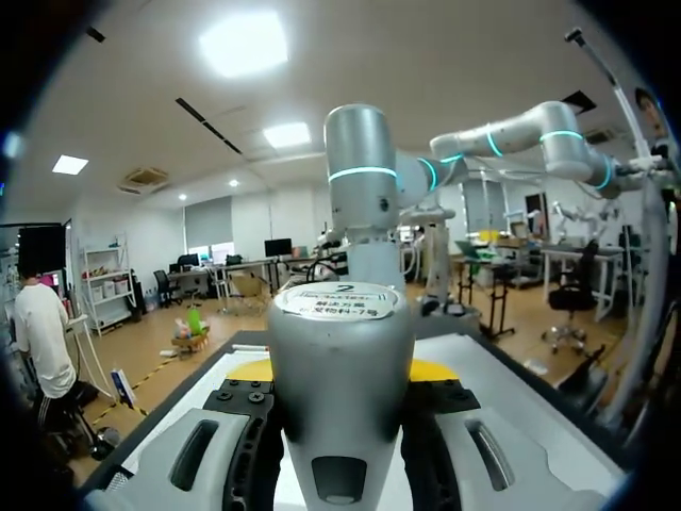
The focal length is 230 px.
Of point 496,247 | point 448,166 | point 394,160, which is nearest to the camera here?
point 394,160

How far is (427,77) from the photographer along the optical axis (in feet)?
5.331

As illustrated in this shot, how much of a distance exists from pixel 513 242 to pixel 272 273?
4.892 m

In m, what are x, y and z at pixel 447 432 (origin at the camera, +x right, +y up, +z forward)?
(0.028, -0.047, 0.045)

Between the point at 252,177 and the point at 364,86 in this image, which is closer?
the point at 364,86

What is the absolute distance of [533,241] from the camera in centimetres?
301.0

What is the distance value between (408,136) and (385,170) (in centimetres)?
358.9

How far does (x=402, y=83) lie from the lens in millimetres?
1785

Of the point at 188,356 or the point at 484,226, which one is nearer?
the point at 188,356

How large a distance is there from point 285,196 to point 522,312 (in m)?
5.055

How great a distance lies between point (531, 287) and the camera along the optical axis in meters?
3.009

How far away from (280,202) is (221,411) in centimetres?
530.1

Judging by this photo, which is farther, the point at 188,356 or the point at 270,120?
the point at 270,120

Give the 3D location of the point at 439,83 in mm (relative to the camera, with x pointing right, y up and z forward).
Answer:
(1018, 1957, 1704)

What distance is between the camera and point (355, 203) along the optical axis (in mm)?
276

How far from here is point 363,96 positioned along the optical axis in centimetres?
205.5

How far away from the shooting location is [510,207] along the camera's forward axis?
4.067m

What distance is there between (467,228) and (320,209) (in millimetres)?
3255

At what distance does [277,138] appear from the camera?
279.5 centimetres

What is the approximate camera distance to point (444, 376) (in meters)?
0.079

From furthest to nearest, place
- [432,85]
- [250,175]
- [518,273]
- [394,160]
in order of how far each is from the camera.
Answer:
[250,175] → [518,273] → [432,85] → [394,160]

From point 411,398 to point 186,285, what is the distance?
571.9 centimetres

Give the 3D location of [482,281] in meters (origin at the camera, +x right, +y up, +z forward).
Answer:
(2.349, -0.310, 3.378)
